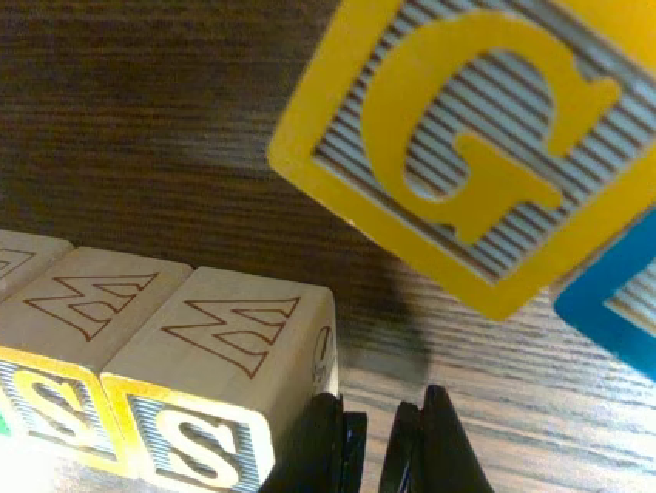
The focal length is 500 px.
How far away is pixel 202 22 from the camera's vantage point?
0.076 meters

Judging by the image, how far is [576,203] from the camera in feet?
0.137

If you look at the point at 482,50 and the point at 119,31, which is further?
the point at 119,31

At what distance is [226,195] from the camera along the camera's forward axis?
0.093 meters

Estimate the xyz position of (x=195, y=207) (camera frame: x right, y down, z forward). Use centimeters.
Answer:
(-2.5, -0.7, 9.7)

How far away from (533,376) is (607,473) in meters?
0.029

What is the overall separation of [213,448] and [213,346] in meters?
0.016

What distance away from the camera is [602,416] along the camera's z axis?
9.1 centimetres

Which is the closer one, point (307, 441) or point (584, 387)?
point (307, 441)

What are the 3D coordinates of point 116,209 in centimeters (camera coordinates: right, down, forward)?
(-4.3, -0.8, 10.4)

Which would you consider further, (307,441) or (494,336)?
(494,336)

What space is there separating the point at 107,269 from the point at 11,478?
15.8 centimetres

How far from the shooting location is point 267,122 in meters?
0.082

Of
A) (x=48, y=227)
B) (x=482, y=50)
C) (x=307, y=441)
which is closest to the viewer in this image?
(x=482, y=50)

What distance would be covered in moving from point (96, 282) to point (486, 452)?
8.8cm

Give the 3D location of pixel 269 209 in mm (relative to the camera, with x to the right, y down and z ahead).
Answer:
(-10, -7, 91)

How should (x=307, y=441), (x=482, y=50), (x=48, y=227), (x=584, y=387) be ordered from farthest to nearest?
(x=48, y=227)
(x=584, y=387)
(x=307, y=441)
(x=482, y=50)

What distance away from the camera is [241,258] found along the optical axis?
10.0cm

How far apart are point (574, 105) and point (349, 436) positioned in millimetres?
54

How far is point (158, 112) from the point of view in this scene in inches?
3.46

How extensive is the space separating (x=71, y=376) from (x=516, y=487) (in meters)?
0.093

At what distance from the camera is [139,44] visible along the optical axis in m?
0.082

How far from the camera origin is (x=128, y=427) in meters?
0.086
